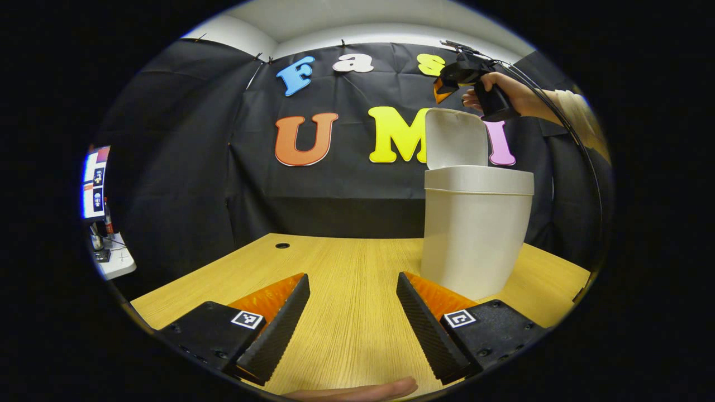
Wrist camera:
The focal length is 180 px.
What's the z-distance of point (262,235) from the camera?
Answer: 28.1 inches.
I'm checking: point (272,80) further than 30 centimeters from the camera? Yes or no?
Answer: Yes.
